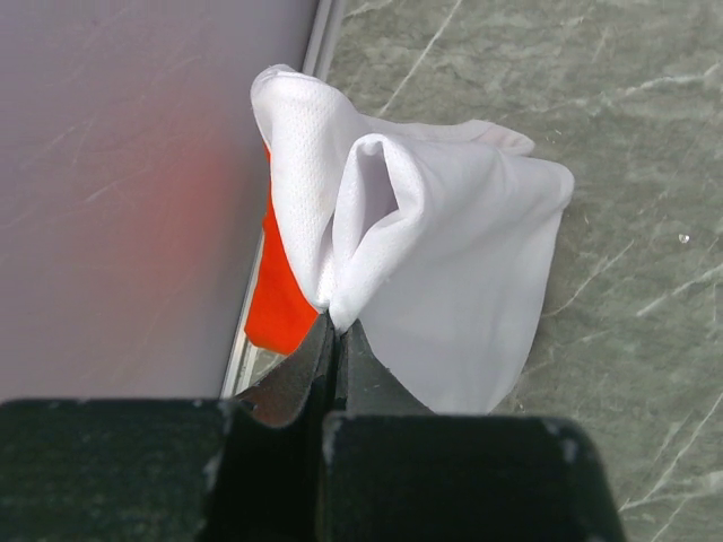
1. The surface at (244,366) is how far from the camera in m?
0.464
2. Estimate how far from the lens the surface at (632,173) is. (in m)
0.342
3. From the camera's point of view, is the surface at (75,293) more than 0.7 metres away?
no
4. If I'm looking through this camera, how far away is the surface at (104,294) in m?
0.314
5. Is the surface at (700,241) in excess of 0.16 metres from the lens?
yes
